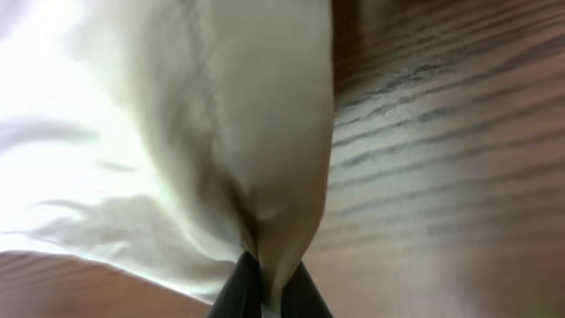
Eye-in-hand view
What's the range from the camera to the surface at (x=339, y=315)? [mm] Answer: 179
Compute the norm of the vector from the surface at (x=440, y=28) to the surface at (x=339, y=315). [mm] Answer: 147
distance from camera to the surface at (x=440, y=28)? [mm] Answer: 90
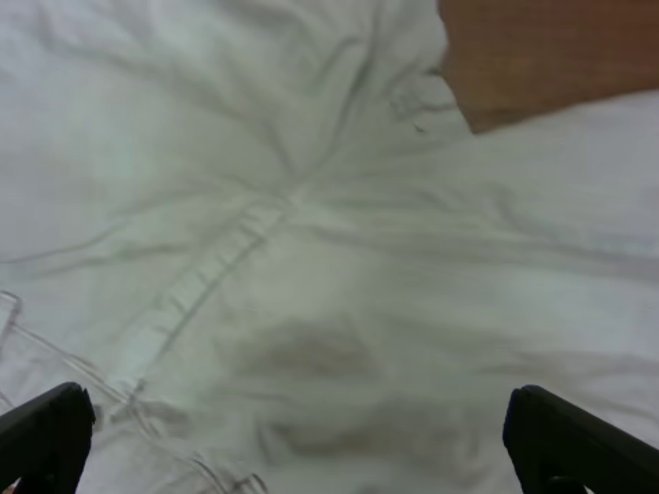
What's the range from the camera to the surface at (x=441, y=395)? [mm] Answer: 267
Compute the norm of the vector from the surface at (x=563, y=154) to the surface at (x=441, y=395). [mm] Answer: 168
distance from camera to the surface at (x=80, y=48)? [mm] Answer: 297
